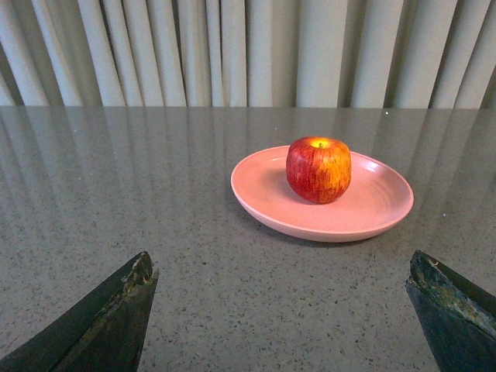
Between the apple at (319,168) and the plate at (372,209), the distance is 8.0cm.
